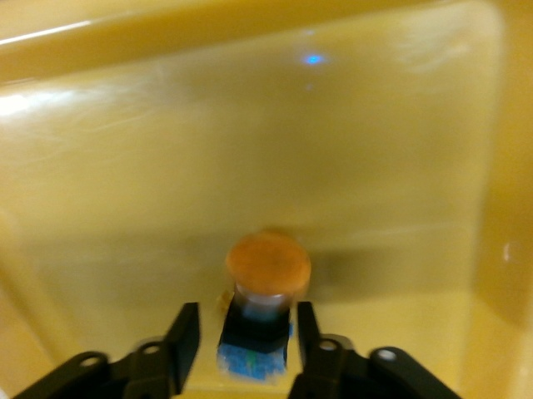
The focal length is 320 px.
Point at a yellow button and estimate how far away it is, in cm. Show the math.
Position in the image: (266, 283)
Edge pixels: (227, 255), (311, 272)
Size in pixels = √((311 − 227)² + (272 − 255)²) = 86 px
Actual size ≈ 4.0 cm
Distance = focal length × actual size / size in pixels = 320 × 4.0 / 86 = 14.9 cm
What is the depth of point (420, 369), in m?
0.10
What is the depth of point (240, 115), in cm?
13.7
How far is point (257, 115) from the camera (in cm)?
13.6
